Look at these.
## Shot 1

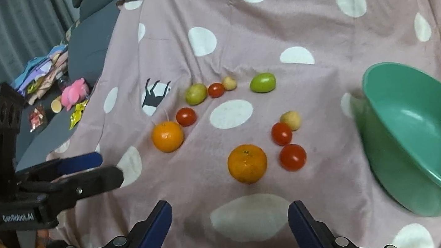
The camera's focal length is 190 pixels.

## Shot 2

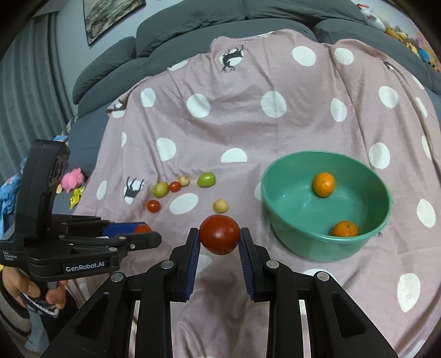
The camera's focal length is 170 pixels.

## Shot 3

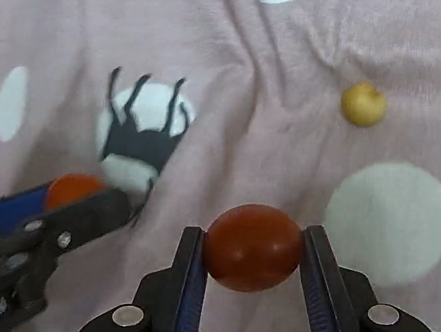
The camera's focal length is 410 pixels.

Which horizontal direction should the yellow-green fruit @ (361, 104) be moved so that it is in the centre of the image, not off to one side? left
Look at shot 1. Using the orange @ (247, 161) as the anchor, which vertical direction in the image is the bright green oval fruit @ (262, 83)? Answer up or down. up
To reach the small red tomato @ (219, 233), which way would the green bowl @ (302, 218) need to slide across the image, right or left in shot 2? left
